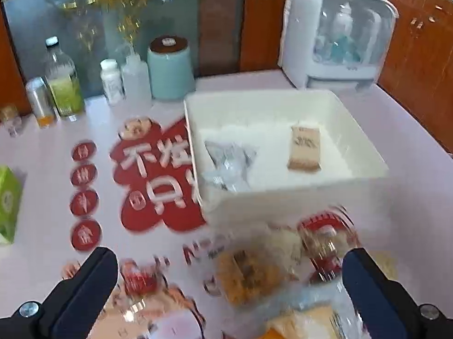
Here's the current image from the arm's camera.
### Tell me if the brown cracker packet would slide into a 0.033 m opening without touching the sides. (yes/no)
no

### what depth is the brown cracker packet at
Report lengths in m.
That's 0.535 m.

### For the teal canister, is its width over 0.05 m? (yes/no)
yes

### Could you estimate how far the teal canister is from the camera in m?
Looks like 0.581 m.

